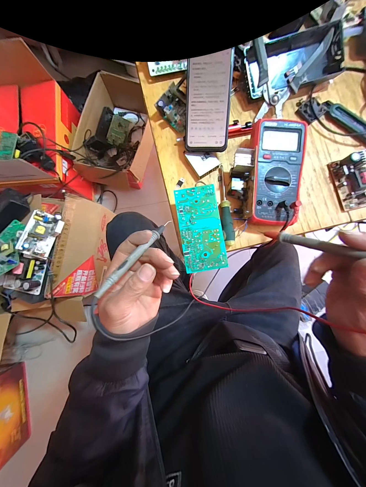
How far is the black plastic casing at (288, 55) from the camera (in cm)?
36.6
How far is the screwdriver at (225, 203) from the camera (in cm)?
36.8
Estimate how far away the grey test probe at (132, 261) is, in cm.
23.8
